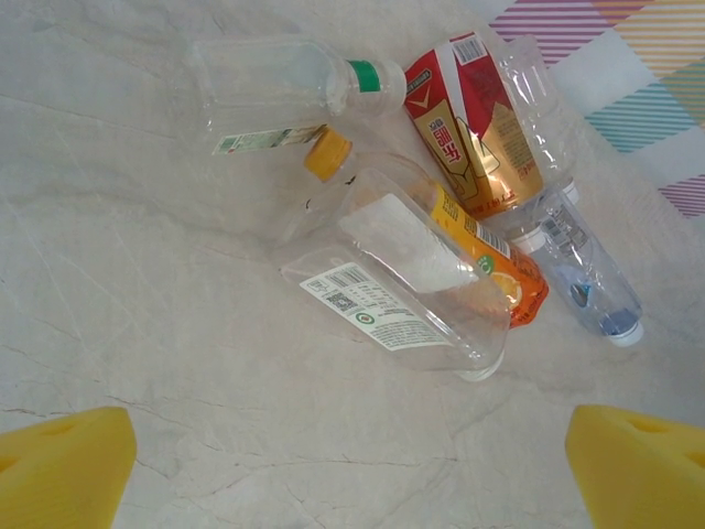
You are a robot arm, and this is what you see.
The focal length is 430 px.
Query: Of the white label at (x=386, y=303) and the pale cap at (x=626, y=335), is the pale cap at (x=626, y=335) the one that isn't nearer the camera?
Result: Yes
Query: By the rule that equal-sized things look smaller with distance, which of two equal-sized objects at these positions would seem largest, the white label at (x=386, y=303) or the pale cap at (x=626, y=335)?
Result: The white label
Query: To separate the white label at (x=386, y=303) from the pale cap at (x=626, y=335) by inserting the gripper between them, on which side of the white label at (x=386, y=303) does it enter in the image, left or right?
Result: Right
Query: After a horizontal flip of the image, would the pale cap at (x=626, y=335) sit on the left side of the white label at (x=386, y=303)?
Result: Yes
